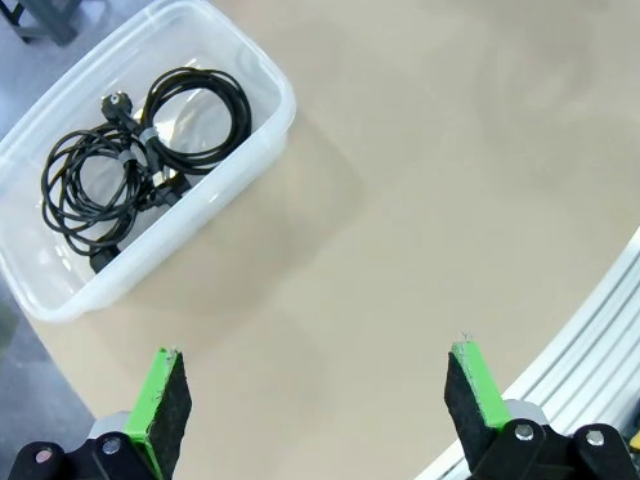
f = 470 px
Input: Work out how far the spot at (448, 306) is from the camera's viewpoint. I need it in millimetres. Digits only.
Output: 471
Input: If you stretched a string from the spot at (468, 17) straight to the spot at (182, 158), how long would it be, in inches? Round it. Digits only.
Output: 15
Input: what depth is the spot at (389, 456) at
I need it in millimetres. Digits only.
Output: 448
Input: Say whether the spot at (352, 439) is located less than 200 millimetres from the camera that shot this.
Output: No
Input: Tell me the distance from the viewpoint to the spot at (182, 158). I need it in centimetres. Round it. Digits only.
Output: 46
